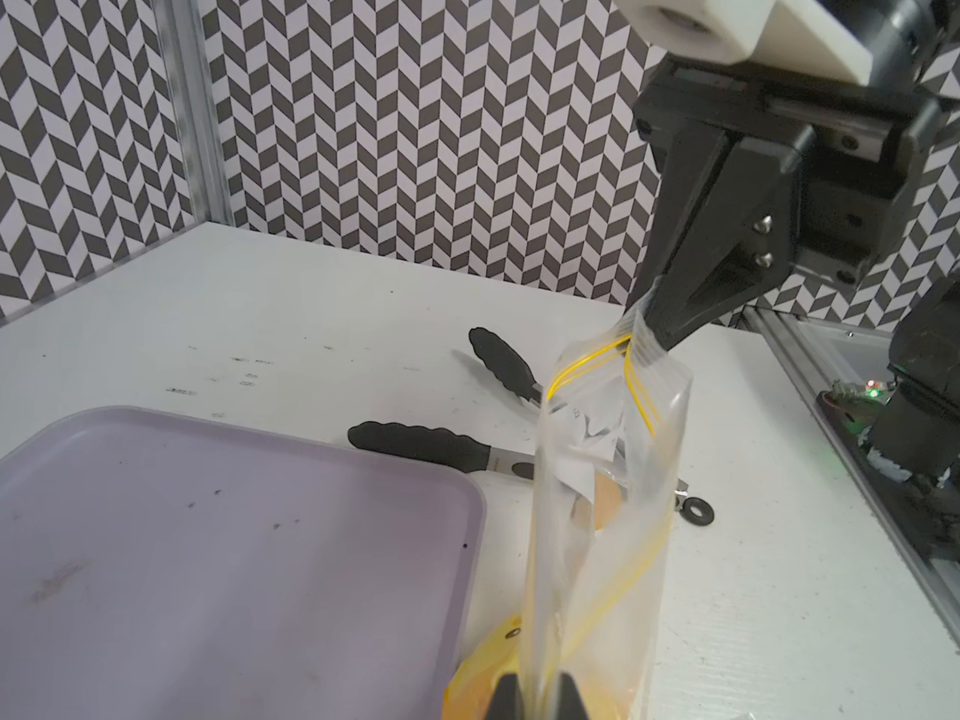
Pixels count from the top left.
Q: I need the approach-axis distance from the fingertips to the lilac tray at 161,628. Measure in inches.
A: 4.1 in
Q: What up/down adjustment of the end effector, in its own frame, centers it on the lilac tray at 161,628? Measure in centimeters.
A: down 11.3 cm
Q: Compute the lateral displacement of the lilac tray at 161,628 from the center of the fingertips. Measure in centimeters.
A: left 16.5 cm
